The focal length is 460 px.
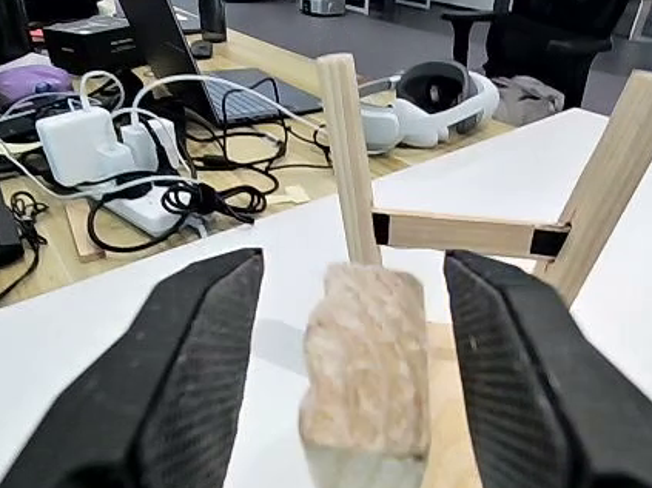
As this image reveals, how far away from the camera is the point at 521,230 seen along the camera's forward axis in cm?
22.0

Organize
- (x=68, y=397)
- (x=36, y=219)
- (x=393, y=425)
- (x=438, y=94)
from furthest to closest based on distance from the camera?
(x=438, y=94)
(x=36, y=219)
(x=393, y=425)
(x=68, y=397)

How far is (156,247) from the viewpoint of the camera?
0.53 meters

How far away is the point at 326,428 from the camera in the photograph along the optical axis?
0.266 feet

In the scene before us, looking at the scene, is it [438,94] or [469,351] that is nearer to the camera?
[469,351]

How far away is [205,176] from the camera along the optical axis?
68.7 cm

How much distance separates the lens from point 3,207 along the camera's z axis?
0.55 metres

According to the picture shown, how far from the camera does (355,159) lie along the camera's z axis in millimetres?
217

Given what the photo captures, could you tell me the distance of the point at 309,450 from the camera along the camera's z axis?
82 millimetres

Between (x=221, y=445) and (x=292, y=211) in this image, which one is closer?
(x=221, y=445)

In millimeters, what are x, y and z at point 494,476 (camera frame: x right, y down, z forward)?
(26, 37, 72)

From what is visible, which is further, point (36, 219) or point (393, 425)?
point (36, 219)

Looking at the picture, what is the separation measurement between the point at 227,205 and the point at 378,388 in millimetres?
484

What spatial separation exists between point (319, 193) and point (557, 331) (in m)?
0.60

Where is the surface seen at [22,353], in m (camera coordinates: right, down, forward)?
(-0.240, 0.087, 0.388)

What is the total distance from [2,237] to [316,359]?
519 mm

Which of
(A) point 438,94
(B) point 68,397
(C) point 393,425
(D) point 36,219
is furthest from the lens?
(A) point 438,94

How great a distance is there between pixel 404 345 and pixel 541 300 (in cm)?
3.5

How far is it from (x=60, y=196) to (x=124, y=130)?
0.399 feet

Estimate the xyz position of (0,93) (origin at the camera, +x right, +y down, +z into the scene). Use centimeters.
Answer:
(-56.7, -26.4, 86.1)

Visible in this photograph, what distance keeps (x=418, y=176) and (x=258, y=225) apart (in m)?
0.26

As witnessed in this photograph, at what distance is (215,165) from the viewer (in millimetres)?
707

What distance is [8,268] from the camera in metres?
0.50
